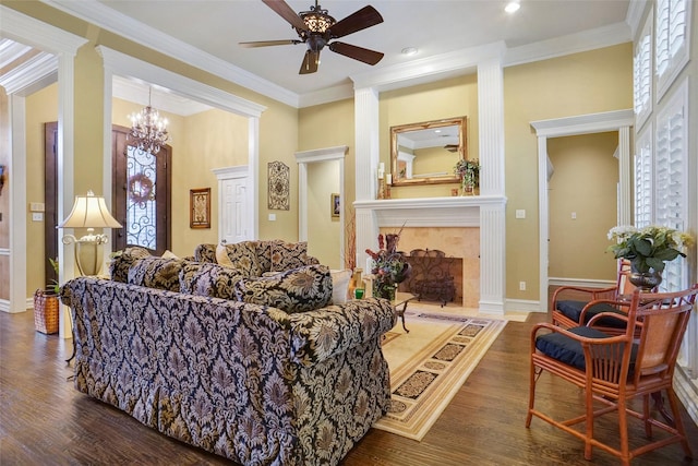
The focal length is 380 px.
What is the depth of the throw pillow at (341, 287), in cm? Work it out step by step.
Edges: (341, 269), (341, 303)
Real size: about 18.4 cm
Apparent size = 303 - 269 = 34 px
Distance from the camera = focal length * real size / apparent size = 380 * 18.4 / 34 = 205.6 cm
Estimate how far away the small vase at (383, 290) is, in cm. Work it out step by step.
Edges: (372, 288), (395, 293)
Real size: about 21.8 cm
Apparent size = sqrt((395 - 372)^2 + (293 - 288)^2) = 24 px
Distance from the camera = focal length * real size / apparent size = 380 * 21.8 / 24 = 345.2 cm
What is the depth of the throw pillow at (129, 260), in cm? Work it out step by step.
Edges: (140, 246), (110, 279)
Real size: about 28.2 cm
Apparent size = sqrt((140 - 110)^2 + (279 - 246)^2) = 45 px
Distance from the camera = focal length * real size / apparent size = 380 * 28.2 / 45 = 238.1 cm
